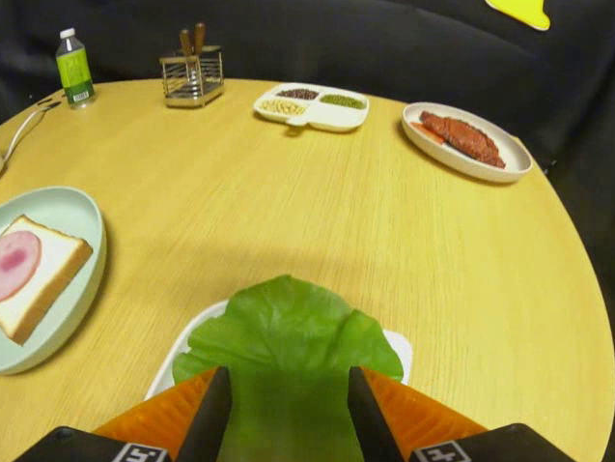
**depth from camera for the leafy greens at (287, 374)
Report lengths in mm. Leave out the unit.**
146

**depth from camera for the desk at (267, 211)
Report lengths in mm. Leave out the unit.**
287

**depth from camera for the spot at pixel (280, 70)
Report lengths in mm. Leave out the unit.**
565

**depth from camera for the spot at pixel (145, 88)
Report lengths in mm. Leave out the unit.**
532

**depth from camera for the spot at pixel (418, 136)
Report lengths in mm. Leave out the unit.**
368

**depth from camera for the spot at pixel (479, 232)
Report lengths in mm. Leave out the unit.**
284

